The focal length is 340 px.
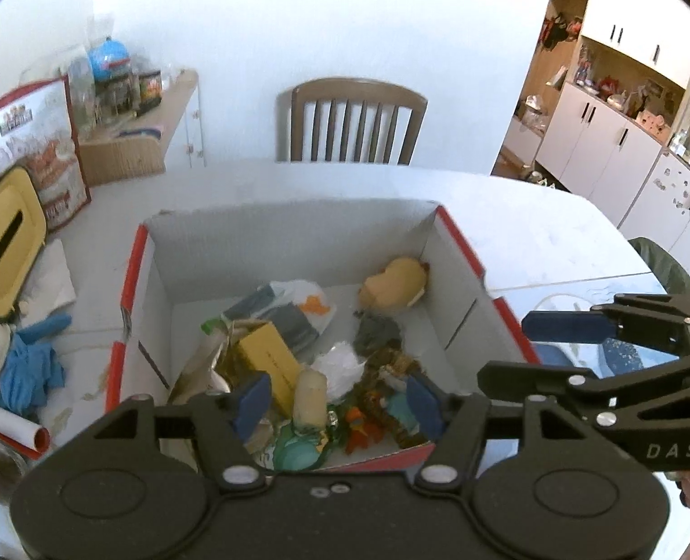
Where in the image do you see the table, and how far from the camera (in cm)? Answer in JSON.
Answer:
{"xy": [529, 226], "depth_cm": 53.2}

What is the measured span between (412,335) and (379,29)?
3.487 ft

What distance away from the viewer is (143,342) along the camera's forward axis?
0.211 meters

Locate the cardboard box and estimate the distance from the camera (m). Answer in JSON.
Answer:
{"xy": [284, 235], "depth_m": 0.304}

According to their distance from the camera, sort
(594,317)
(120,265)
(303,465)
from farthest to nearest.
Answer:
(120,265)
(303,465)
(594,317)

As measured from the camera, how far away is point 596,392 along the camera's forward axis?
8.7 cm

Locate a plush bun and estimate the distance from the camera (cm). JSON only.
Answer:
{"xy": [396, 287], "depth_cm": 32.0}

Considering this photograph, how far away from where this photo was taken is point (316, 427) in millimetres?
202

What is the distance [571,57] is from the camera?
6.210 ft

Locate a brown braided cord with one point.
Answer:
(385, 375)

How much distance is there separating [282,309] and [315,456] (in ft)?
0.428

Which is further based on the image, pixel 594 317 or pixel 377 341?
pixel 377 341

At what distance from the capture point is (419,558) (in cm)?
3.7

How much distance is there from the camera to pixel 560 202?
63.8 centimetres

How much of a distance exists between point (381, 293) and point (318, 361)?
0.292 ft

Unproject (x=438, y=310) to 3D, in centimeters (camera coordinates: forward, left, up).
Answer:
(33.4, -9.6, -3.1)

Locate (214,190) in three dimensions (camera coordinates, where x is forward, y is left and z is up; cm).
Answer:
(46.9, 19.4, 13.6)

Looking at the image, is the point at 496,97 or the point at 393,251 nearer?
the point at 393,251

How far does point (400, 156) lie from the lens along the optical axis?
1147mm

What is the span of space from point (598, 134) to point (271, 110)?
222.0cm

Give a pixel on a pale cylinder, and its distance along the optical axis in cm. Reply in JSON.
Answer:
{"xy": [310, 395], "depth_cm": 21.7}

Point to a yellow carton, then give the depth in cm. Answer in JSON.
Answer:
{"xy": [269, 361], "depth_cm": 24.0}

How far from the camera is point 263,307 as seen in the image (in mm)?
273
